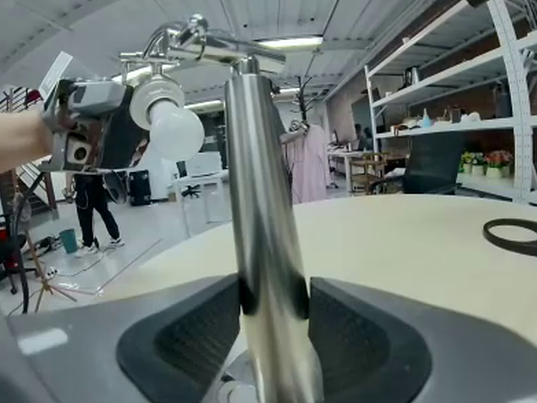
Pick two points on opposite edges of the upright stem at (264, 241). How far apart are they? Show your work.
True span ≈ 2.7 cm
Edges: (236, 246), (297, 237)
Apparent span = √((297 − 236)² + (246 − 237)²) = 62 px
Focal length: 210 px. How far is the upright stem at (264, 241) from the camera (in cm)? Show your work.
Depth = focal length × true span ÷ apparent span = 210 × 2.7 ÷ 62 = 9.1 cm
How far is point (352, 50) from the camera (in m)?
3.299
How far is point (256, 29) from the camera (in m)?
2.730
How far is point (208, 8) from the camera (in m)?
2.109
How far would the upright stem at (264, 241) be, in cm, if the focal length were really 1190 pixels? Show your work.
Depth = focal length × true span ÷ apparent span = 1190 × 2.7 ÷ 62 = 51.8 cm
